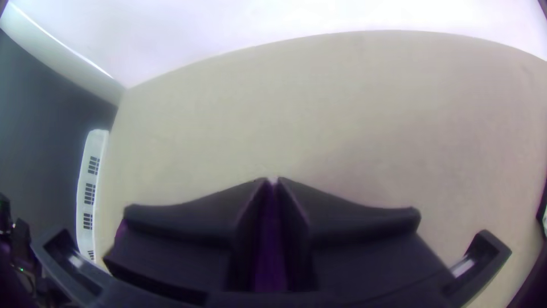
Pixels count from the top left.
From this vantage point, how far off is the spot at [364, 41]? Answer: Approx. 196 mm
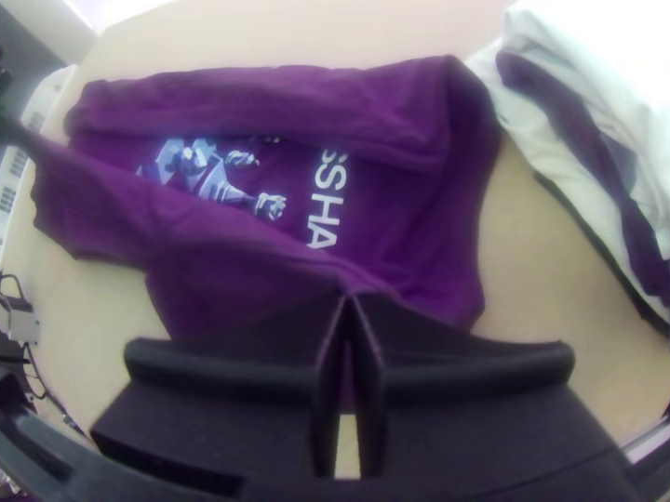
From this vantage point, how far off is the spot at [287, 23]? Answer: Approx. 332 mm
